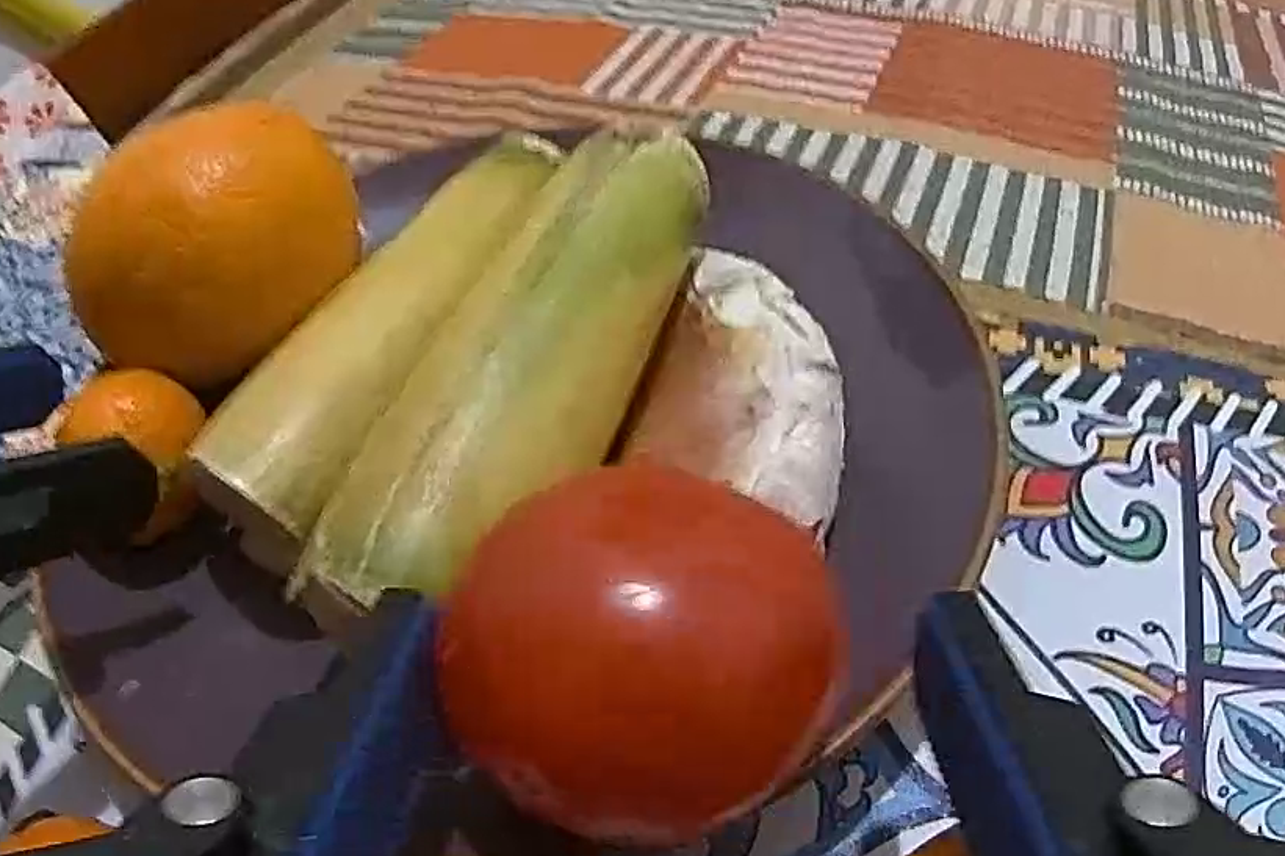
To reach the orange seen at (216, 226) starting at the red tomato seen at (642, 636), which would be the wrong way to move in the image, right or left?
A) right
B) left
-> A
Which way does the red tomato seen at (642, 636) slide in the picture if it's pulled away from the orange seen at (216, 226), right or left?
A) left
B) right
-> B
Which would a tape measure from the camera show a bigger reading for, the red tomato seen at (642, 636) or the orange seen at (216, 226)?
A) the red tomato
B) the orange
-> B
